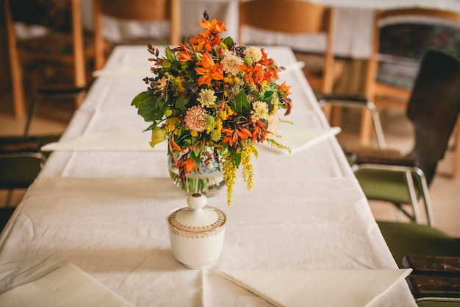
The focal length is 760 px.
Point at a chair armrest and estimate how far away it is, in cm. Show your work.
Pixel: (379, 157)
Opposite edges: (344, 151), (414, 161)
Span in the image = √((414 - 344)² + (161 - 151)²) = 71 px
True span ≈ 16.0 cm
Distance from the camera = focal length · true span / span in the image = 760 · 16.0 / 71 = 171.3 cm
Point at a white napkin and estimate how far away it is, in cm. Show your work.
Pixel: (107, 141)
Opposite edges: (41, 147), (164, 141)
Span in the image = √((164 - 41)² + (147 - 141)²) = 123 px
True span ≈ 25.9 cm
Distance from the camera = focal length · true span / span in the image = 760 · 25.9 / 123 = 160.0 cm
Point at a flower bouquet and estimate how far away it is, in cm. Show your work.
Pixel: (212, 103)
Opposite edges: (187, 41), (249, 188)
Span in the image = √((249 - 187)² + (188 - 41)²) = 160 px
True span ≈ 25.6 cm
Distance from the camera = focal length · true span / span in the image = 760 · 25.6 / 160 = 121.6 cm
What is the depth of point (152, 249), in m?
1.270
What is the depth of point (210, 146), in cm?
123.6
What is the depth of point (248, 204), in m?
1.383
